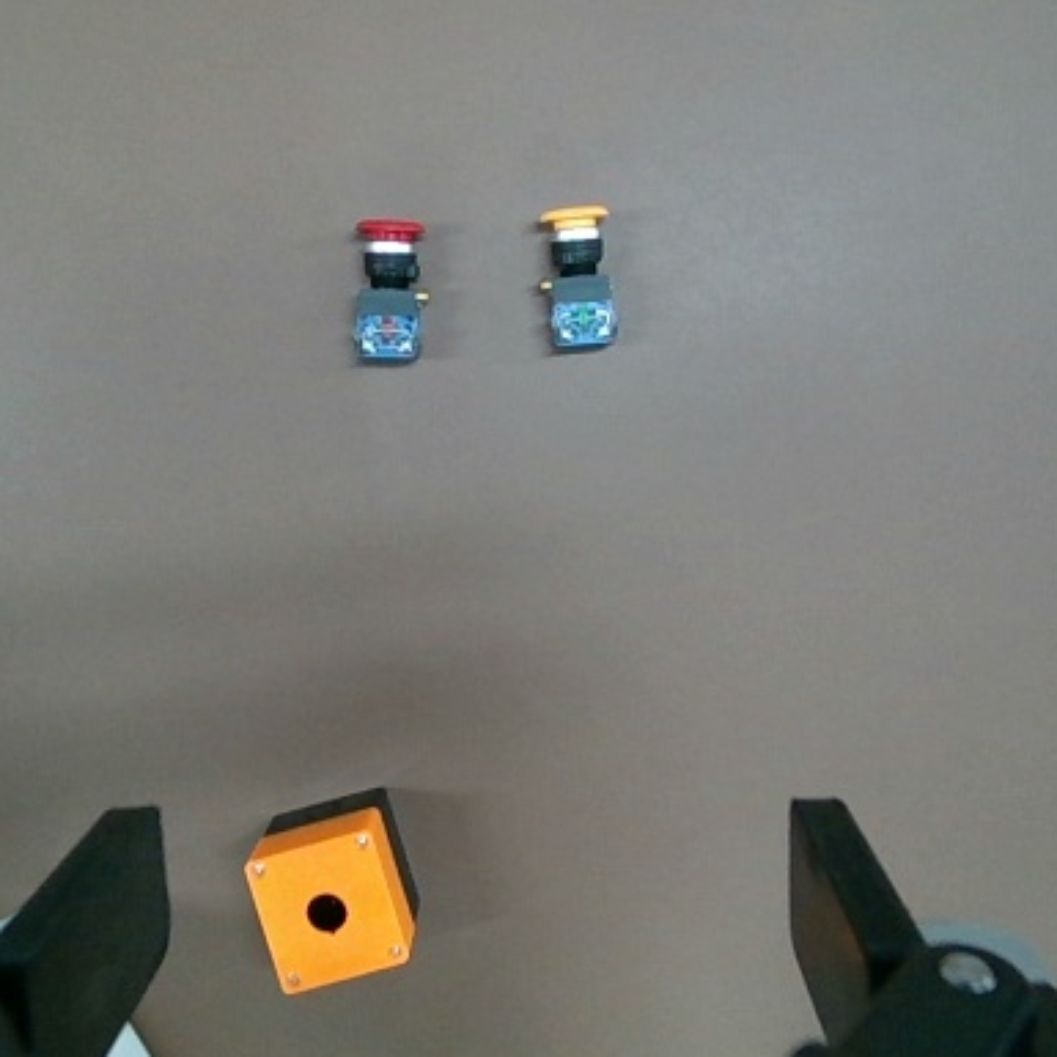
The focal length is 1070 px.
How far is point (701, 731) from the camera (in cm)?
63.2
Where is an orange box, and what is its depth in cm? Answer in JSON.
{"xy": [330, 877], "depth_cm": 57.1}
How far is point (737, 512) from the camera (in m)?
0.624
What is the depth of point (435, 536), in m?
0.622
